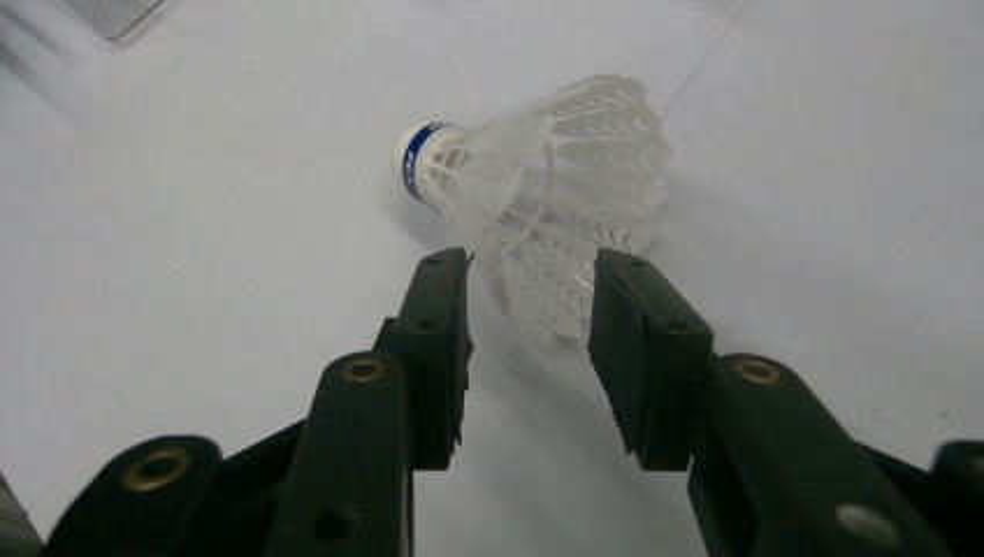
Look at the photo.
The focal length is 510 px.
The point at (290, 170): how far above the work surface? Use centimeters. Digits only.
0.0
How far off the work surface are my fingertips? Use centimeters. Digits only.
3.2
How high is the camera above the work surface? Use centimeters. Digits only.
13.7
